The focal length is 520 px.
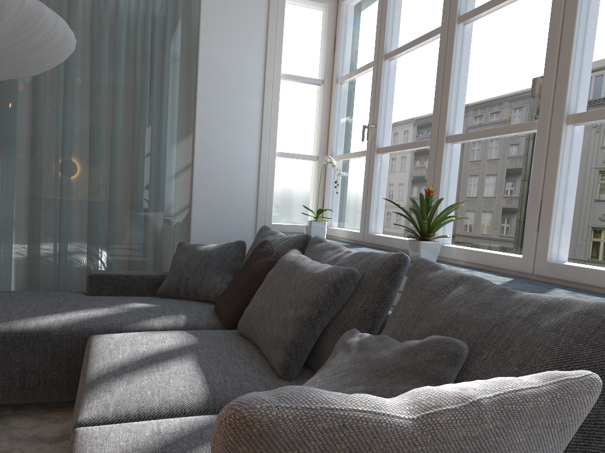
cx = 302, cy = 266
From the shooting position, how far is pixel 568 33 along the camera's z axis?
177 cm

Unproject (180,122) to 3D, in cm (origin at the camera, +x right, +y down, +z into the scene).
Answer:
(-79, -93, 340)

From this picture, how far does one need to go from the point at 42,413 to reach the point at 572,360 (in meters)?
2.22

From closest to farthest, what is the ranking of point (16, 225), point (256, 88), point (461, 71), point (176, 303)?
point (176, 303) < point (16, 225) < point (256, 88) < point (461, 71)

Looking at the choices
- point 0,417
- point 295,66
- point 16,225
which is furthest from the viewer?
point 295,66

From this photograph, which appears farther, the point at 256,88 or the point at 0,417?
the point at 256,88

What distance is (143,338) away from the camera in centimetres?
215

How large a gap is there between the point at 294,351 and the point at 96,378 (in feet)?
2.12

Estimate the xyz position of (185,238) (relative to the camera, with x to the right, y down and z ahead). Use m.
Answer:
(-0.79, -0.18, 3.50)

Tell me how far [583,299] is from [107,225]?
292 centimetres

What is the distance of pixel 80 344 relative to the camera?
228 centimetres

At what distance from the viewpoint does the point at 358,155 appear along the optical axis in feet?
10.8

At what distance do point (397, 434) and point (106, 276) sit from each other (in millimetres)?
2784

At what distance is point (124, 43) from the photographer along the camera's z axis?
10.6ft

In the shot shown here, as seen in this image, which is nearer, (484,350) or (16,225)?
(484,350)

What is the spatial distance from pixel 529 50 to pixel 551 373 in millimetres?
26625

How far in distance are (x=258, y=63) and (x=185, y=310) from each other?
1.82 meters

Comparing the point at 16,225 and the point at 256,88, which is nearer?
the point at 16,225

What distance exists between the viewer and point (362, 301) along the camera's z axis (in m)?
1.76

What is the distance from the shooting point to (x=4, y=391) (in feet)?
7.21

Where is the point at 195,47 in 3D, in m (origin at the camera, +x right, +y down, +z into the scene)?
(-0.69, -1.41, 3.37)

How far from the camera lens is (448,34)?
2412 millimetres

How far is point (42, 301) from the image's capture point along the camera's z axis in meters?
2.66
